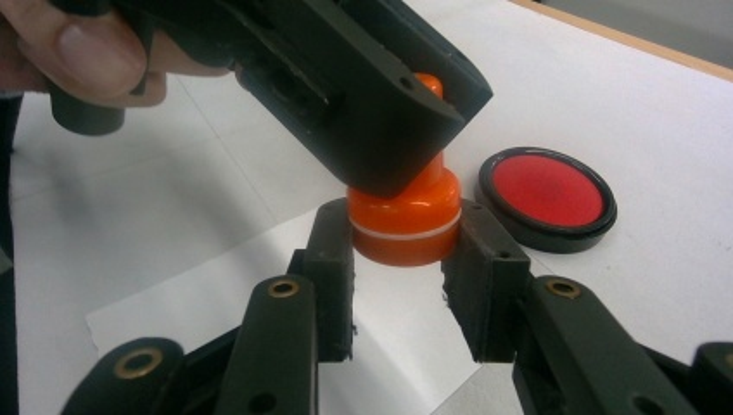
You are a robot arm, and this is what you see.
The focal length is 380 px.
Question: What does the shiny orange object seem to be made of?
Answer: Glossy plastic

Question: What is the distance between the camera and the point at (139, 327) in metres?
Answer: 0.145

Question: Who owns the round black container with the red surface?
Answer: I can't tell from the photo who owns it.

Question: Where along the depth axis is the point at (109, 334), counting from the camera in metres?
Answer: 0.142

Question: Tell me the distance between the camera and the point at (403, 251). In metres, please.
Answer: 0.081

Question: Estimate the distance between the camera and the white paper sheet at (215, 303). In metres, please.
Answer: 0.154

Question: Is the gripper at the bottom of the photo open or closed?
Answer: It is open, with a gap between its two jaws.

